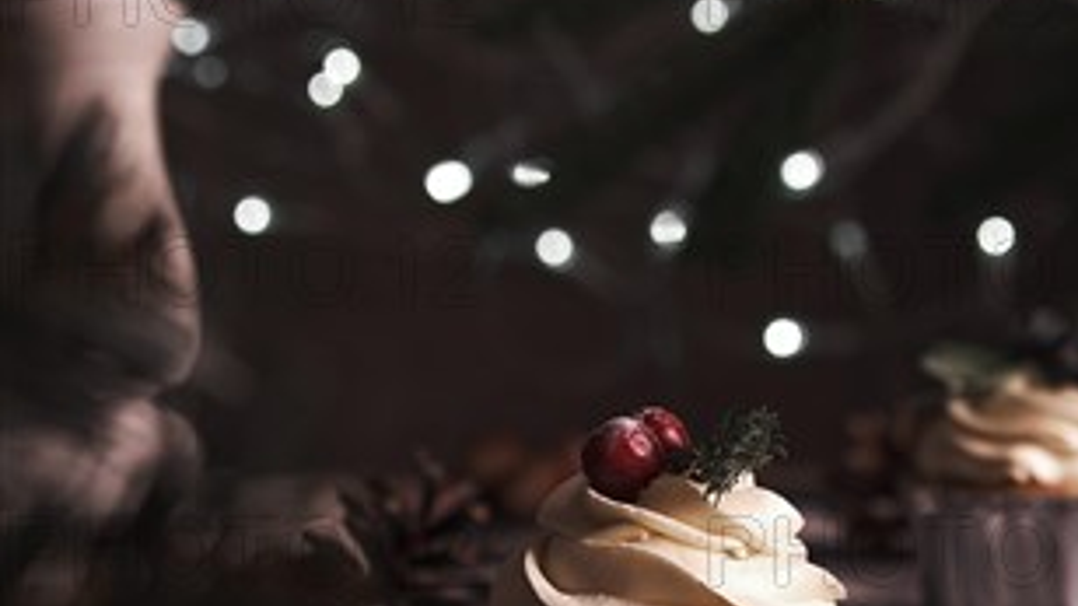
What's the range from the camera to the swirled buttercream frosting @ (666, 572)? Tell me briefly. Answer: Maybe 0.892 m.
